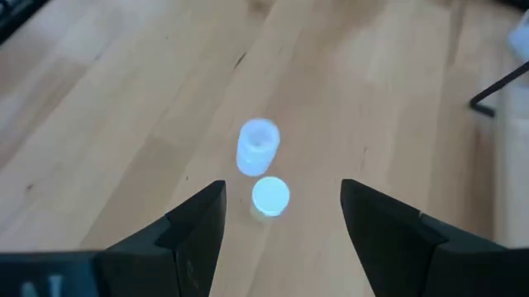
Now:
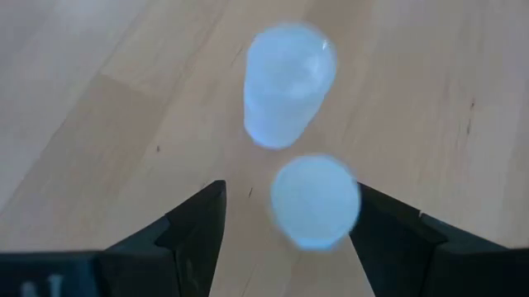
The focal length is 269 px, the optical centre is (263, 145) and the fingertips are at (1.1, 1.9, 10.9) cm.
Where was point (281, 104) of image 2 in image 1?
[255, 154]
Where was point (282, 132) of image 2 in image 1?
[256, 166]
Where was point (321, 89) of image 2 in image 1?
[272, 147]
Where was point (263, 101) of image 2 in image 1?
[247, 153]
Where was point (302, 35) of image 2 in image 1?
[263, 125]
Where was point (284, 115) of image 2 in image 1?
[257, 158]
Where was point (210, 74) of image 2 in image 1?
[215, 134]
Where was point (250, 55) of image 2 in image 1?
[241, 131]
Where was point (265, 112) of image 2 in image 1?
[248, 157]
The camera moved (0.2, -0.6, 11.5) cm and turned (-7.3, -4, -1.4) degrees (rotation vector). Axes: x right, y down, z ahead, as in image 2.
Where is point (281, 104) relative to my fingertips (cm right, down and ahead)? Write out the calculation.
Same point in image 1: (255, 154)
Lens distortion: small, but the parallax is too slight for a reliable depth
Depth ≈ 9.1 cm
Right of the camera = (x - centre x) × depth / focal length = (281 - 263) × 9.1 / 269 = 0.6 cm
Down from the camera = (y - centre y) × depth / focal length = (104 - 145) × 9.1 / 269 = -1.4 cm
Offset = (right, down, depth) - fingertips = (0.6, -1.4, 9.1) - (1.1, 1.9, 10.9) = (-0.5, -3.3, -1.8) cm
Between the fingers? no
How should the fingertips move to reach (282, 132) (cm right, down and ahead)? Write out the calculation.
Same point in image 1: (256, 166)
Lens distortion: small
With the camera's turn undone = (256, 166) rotated by (7.3, 4, 1.4) degrees = (275, 132)
Disparity in x = 275 - 282 = -7 px, too small to triangulate
Depth ≈ 12.0 cm
Right of the camera = (x - centre x) × depth / focal length = (282 - 263) × 12.0 / 269 = 0.8 cm
Down from the camera = (y - centre y) × depth / focal length = (132 - 145) × 12.0 / 269 = -0.6 cm
Offset = (right, down, depth) - fingertips = (0.8, -0.6, 12.0) - (1.1, 1.9, 10.9) = (-0.3, -2.5, 1.1) cm
Between the fingers? no
